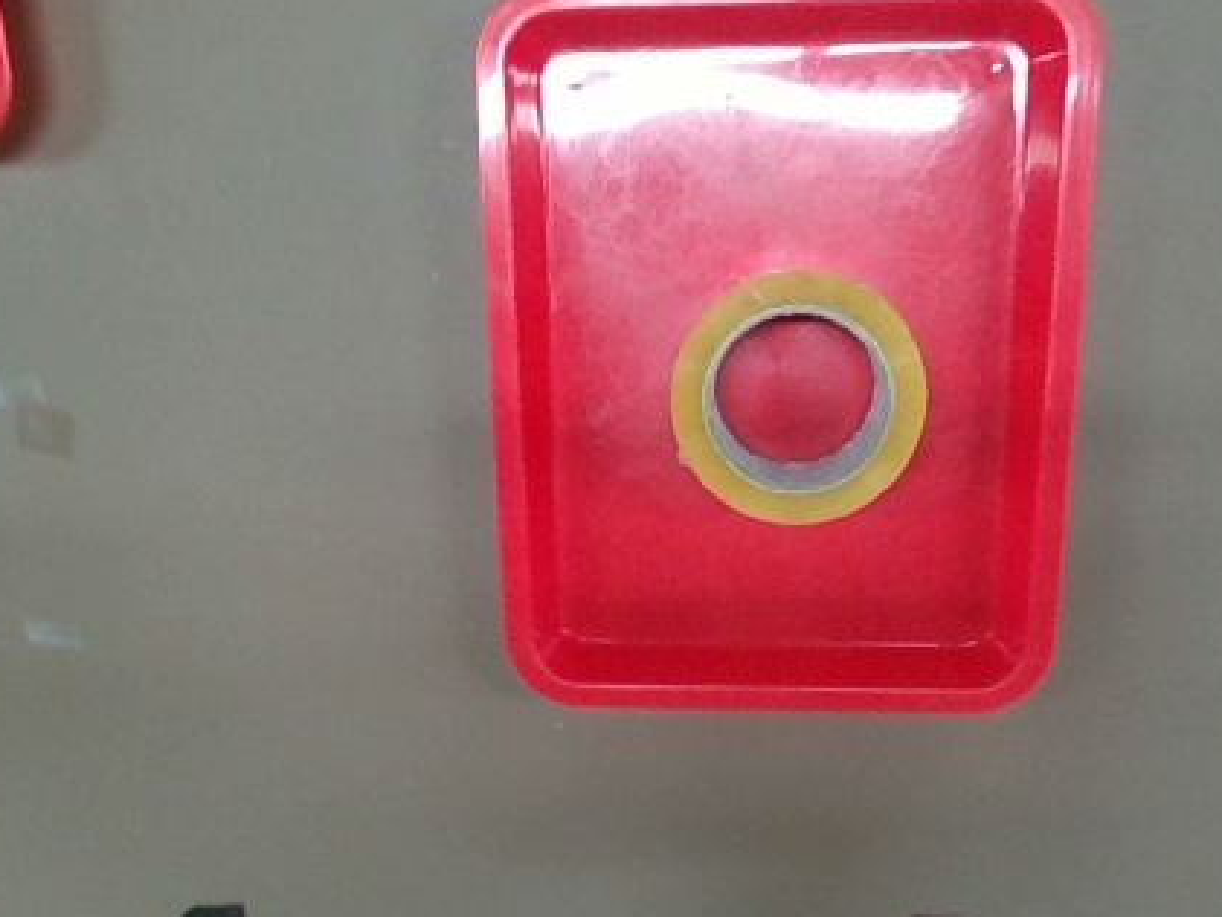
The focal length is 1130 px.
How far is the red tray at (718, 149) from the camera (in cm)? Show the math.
Real size ~ 25.8 cm
Opposite edges: (491, 338), (1075, 338)
Size in pixels = 1075 - 491 = 584 px
Depth = focal length * real size / size in pixels = 1130 * 25.8 / 584 = 49.9 cm
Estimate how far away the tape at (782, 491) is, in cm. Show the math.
Real size ~ 11.8 cm
Opposite edges: (671, 397), (927, 397)
Size in pixels = 927 - 671 = 256 px
Depth = focal length * real size / size in pixels = 1130 * 11.8 / 256 = 52.1 cm
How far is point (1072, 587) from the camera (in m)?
0.549
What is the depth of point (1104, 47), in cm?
46.0
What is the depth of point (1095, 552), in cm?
54.3
